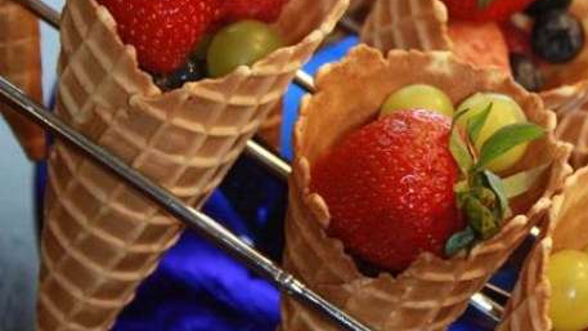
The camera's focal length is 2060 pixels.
What's the range from the camera to the sugar cone located at (158, 129)? A rough figure will do. around 18 inches
Could you estimate how far the green grape located at (493, 124) is from the camera? A rough figure will do. around 19 inches
Need to know the nearer one: point (551, 179) or point (411, 10). point (551, 179)
depth of point (484, 122)
A rough figure will do. around 19 inches
please estimate depth for point (425, 142)
A rough figure will do. around 19 inches
